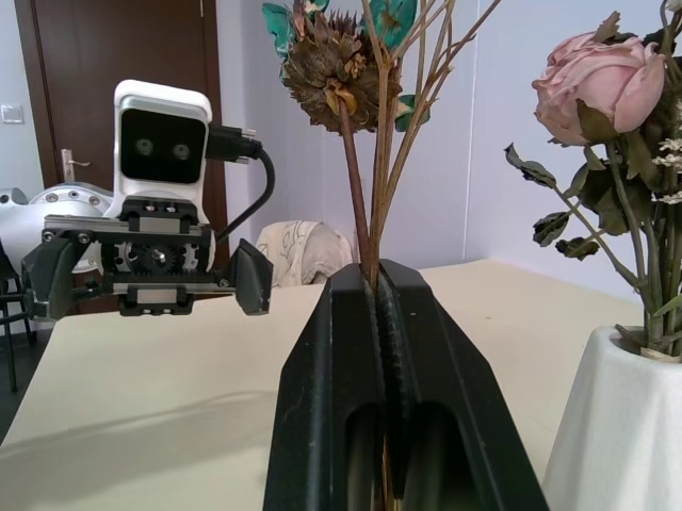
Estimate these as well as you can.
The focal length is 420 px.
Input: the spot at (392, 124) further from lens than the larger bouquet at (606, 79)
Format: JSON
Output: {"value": false}
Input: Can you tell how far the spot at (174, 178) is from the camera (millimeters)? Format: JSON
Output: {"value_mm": 220}
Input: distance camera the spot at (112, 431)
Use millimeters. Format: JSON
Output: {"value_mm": 346}
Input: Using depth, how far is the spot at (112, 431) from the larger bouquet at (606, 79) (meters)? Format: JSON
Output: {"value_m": 0.404}
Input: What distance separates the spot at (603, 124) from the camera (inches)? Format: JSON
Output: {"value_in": 6.1}
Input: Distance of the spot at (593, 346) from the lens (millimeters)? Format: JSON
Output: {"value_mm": 170}
